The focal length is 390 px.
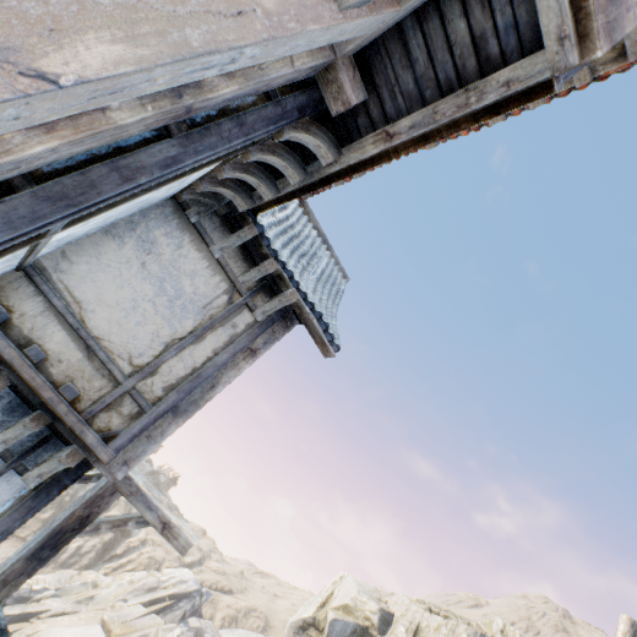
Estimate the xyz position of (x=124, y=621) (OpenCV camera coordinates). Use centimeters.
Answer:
(-1549, 2434, 3190)

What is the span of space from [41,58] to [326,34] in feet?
4.85

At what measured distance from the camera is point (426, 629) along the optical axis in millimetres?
27956

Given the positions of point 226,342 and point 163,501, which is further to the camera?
point 163,501

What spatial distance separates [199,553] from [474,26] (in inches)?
2850

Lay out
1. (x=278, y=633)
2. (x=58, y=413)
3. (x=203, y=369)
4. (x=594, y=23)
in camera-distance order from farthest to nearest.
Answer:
(x=278, y=633) > (x=203, y=369) > (x=58, y=413) > (x=594, y=23)

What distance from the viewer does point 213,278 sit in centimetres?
517

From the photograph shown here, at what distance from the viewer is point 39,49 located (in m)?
1.26

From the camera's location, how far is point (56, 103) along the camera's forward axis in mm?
1374

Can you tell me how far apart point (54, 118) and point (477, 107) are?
8.04 ft

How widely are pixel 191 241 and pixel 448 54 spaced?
356 centimetres

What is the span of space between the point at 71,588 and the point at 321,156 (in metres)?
45.6

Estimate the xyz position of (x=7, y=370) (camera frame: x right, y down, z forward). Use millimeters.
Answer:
(-2955, 501, 3898)

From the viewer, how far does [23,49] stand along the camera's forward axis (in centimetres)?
123

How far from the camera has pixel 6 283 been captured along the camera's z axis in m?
3.92

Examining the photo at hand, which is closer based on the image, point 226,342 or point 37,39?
point 37,39

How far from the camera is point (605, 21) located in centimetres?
221

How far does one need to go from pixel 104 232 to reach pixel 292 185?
7.02ft

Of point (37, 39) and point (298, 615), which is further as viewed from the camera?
point (298, 615)

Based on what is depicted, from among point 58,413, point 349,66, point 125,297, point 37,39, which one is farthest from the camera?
point 125,297

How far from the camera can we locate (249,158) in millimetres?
3602

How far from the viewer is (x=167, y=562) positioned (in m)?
49.1

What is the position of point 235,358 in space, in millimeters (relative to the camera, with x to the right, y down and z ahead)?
(-1090, 536, 5291)
